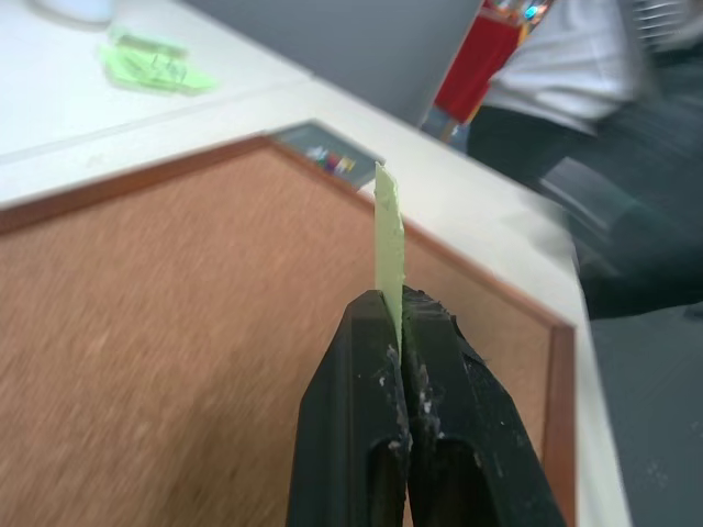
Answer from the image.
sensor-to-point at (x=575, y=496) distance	20cm
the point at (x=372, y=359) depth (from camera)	7cm
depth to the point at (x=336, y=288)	25cm
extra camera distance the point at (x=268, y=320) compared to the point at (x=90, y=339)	4cm
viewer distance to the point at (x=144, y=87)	40cm
